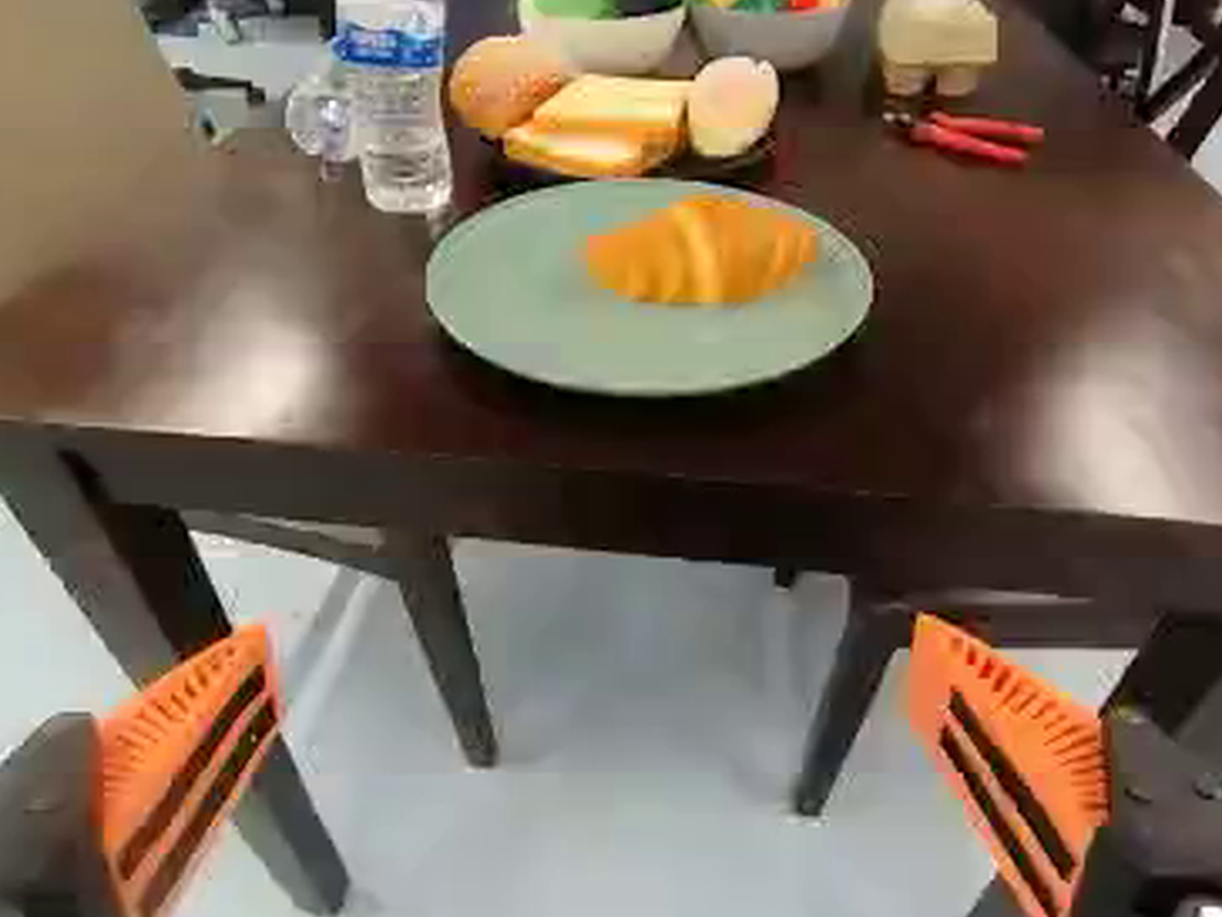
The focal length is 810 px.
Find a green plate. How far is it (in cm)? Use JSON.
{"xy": [528, 307], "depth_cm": 44.9}
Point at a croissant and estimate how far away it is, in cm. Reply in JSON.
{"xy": [699, 253], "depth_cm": 44.2}
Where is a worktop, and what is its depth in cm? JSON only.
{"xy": [1099, 314], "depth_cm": 45.2}
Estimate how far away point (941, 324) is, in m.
0.450
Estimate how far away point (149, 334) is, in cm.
44.4
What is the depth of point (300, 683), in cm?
108.5
